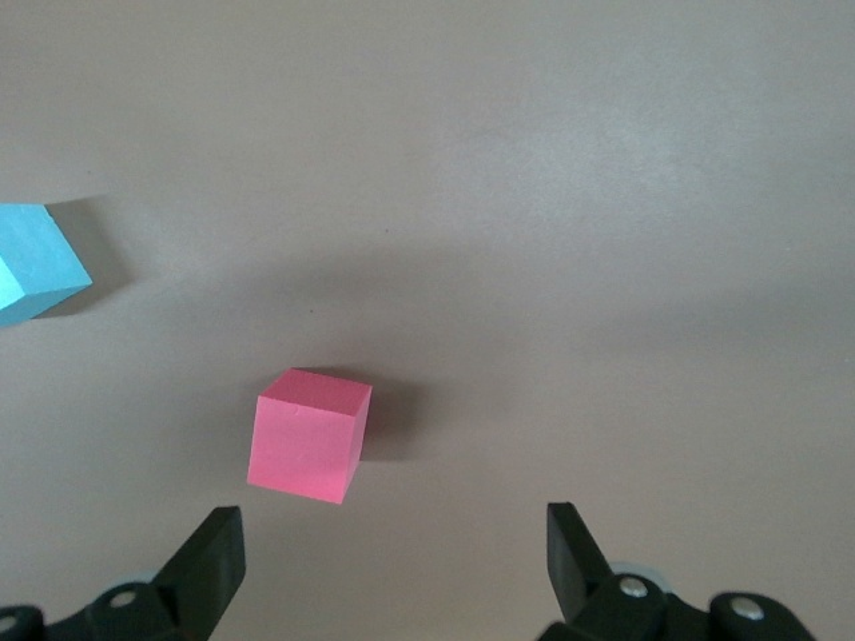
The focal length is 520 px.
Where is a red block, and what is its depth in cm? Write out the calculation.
Position in the image: (307, 436)
Endpoints: (294, 495), (320, 375)
Span in the image = √((320 − 294)² + (495 − 375)²) = 123 px
Actual span ≈ 8.0 cm
Depth = focal length × actual span ÷ span in the image = 520 × 8.0 ÷ 123 = 33.8 cm
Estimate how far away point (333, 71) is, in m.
0.328
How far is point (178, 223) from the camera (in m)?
0.350
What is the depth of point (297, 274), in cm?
35.3
